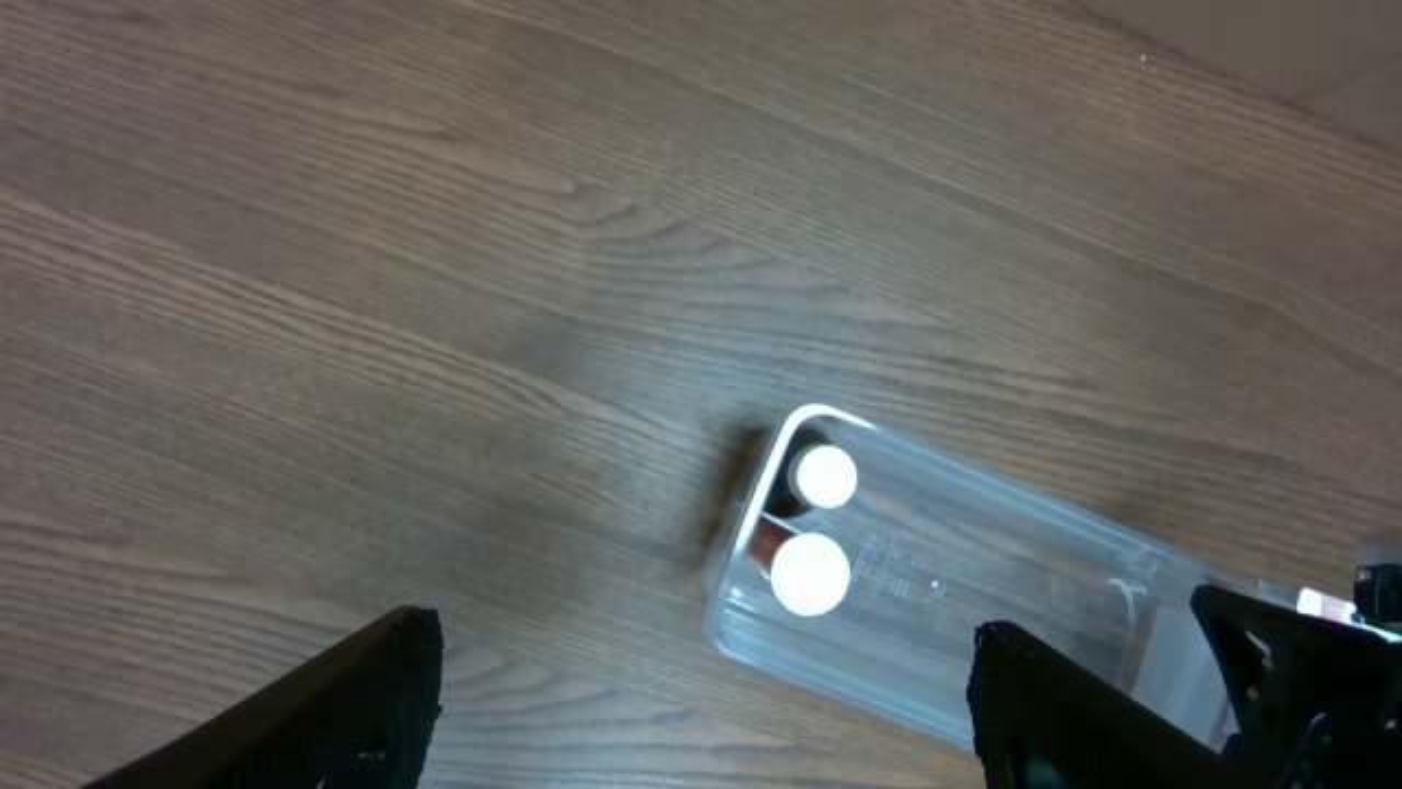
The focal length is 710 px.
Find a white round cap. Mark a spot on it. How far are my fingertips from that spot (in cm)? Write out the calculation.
Where the fingertips would meet: pixel (698, 649), depth ≈ 9.5 cm
White round cap: pixel (811, 570), depth ≈ 30.2 cm
Forward = object depth - fingertip depth = 30.2 - 9.5 = 20.7 cm
Right of the fingertips ≈ 4.6 cm
Down from the fingertips ≈ 4.0 cm
Straight-line distance = sqrt(forward^2 + right^2 + down^2) = sqrt(20.7^2 + 4.6^2 + 4.0^2) = 21.6 cm
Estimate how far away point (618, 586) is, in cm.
42.6
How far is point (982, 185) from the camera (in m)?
0.481
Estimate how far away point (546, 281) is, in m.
0.430
